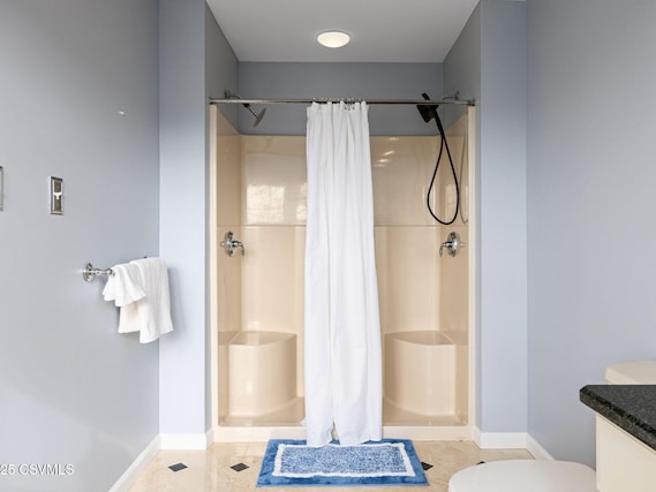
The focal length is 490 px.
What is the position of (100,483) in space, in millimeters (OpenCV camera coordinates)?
(-896, 938, 1942)

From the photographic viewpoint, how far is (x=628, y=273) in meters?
1.67

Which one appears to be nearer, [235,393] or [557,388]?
[557,388]

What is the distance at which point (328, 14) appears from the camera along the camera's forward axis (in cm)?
278

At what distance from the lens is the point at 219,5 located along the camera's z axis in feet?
8.71

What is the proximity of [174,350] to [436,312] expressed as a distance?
1.85 metres

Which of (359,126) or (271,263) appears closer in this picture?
(359,126)

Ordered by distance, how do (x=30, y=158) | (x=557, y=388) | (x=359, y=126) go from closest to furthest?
(x=30, y=158) < (x=557, y=388) < (x=359, y=126)

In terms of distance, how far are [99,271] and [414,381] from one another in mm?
1934

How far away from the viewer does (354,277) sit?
2610 millimetres

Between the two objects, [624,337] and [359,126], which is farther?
[359,126]

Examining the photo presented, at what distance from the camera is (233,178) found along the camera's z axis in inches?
128

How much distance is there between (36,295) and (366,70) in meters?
2.76

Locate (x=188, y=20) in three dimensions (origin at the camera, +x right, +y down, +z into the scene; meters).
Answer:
(-0.74, -1.19, 2.59)

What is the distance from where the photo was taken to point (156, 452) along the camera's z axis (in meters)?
2.54

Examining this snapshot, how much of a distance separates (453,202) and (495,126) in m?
0.60

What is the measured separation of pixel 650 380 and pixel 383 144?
2.51 m

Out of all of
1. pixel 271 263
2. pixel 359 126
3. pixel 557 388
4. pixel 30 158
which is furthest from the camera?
pixel 271 263

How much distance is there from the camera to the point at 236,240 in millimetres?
3298

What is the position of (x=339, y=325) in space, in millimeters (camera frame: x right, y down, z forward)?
(63, 430, 2624)

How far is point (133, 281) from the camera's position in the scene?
6.54 ft

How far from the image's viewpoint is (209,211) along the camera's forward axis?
105 inches

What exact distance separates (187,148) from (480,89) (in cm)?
160
